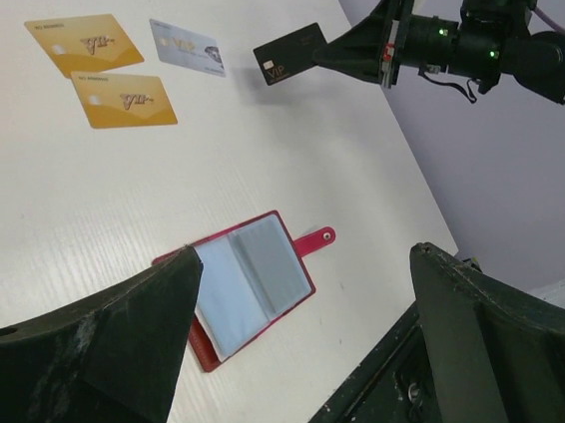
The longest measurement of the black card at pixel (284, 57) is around 85mm.
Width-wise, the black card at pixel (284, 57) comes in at 48mm.
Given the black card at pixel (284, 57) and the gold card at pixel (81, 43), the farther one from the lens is the black card.
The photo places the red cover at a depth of 467mm.
